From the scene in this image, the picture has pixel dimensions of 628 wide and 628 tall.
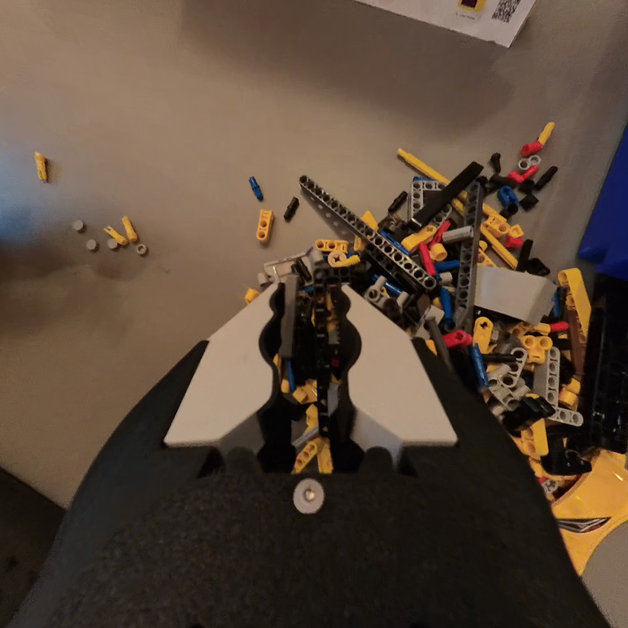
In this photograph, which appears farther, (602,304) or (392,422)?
(602,304)

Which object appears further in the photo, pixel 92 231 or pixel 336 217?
pixel 92 231

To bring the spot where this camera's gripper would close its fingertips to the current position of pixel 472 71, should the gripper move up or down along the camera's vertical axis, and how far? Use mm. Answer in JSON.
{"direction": "up", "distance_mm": 158}

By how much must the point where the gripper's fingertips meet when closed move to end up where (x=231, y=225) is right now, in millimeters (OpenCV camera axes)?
(-61, -51, 46)

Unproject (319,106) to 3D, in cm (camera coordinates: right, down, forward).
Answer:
(0.4, -15.5, 19.7)

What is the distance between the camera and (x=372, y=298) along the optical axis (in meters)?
0.157

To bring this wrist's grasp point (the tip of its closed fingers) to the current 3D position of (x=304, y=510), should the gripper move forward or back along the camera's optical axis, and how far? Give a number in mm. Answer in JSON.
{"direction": "back", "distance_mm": 102}

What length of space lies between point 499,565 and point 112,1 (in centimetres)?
40.1

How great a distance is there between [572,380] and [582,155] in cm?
15.0

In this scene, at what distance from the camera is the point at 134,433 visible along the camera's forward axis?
0.211 ft

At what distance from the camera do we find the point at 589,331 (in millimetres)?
161

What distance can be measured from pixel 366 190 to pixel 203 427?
183 mm

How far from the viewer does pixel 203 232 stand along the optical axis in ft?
0.656

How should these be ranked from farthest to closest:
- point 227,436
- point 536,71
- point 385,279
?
point 536,71
point 385,279
point 227,436

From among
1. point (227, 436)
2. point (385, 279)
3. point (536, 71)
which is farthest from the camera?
point (536, 71)

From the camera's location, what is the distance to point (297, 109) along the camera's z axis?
0.653ft

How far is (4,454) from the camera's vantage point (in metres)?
0.203

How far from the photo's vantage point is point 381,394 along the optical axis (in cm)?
7.4

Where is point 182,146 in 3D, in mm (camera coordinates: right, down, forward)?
(-103, -131, 206)

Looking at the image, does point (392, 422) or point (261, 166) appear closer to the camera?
point (392, 422)

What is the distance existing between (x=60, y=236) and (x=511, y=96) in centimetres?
35.4

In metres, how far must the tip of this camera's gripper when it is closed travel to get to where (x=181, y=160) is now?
0.156

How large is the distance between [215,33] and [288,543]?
0.317m

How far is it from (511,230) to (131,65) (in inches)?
12.53

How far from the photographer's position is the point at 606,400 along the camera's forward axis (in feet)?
0.484

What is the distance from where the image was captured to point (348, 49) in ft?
0.649

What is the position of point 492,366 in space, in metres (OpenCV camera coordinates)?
(0.100, 0.029, 0.148)
